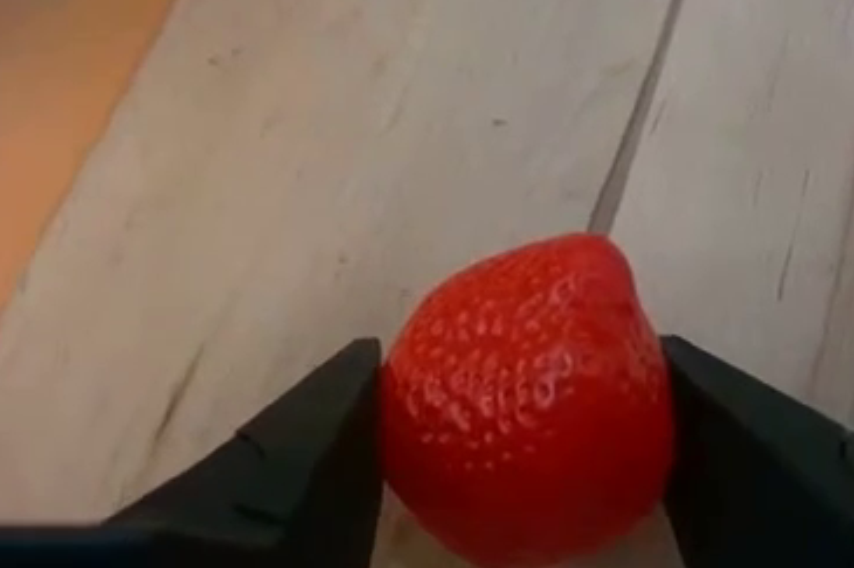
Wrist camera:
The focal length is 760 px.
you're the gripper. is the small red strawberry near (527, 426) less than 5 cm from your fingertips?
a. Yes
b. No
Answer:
a.
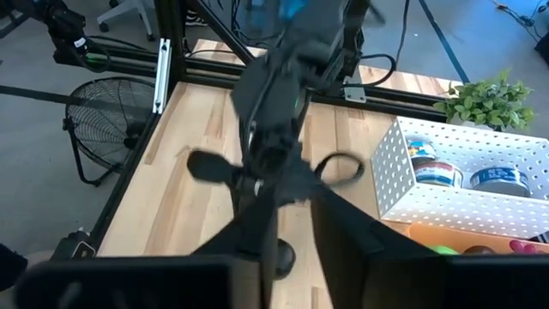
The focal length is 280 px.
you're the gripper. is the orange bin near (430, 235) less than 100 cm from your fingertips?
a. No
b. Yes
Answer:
b.
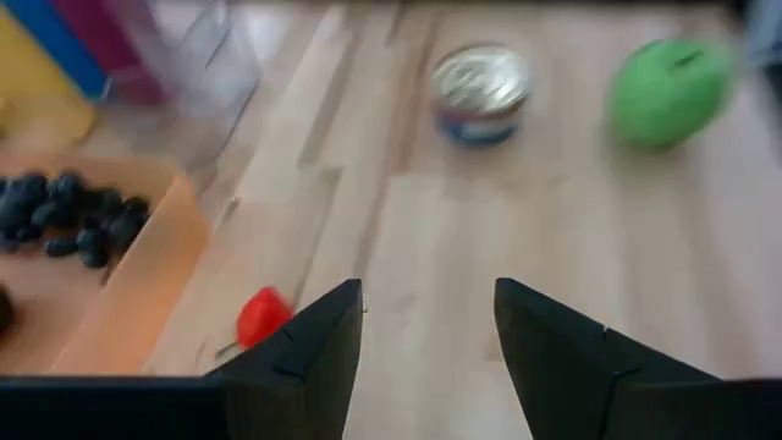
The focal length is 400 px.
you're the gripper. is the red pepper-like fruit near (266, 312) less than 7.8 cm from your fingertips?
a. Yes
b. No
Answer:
b.
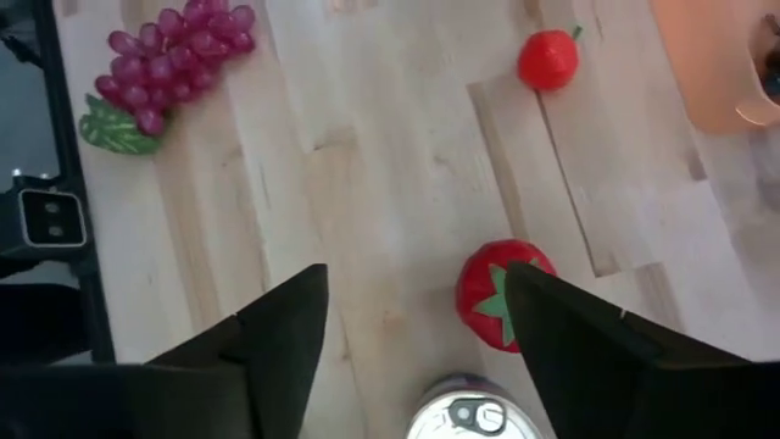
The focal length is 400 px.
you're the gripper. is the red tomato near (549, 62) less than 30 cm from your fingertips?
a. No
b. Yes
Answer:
b.
